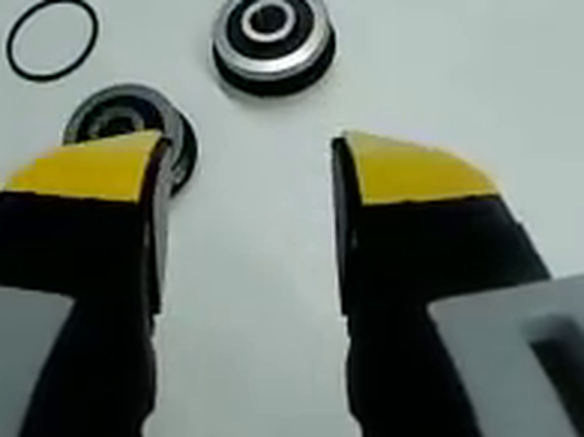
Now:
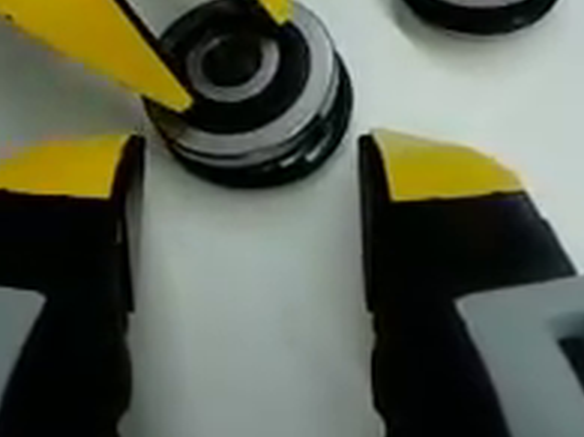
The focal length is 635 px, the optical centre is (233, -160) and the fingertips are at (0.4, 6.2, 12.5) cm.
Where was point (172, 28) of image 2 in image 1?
[76, 113]
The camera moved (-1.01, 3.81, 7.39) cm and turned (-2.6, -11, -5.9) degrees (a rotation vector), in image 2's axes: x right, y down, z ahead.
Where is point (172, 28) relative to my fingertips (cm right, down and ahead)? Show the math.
Match in image 1: (76, 113)
Lens distortion: too large to triangulate
Depth by eye ≈ 13.5 cm
Right of the camera = (x − centre x) × depth ÷ focal length = (172 − 233) × 13.5 ÷ 635 = -1.3 cm
Down from the camera = (y − centre y) × depth ÷ focal length = (28 − (-160)) × 13.5 ÷ 635 = 4.0 cm
Offset = (right, down, depth) − fingertips = (-1.3, 4.0, 13.5) − (0.4, 6.2, 12.5) = (-1.7, -2.2, 1.0) cm
Is that point where the fingertips would close? no
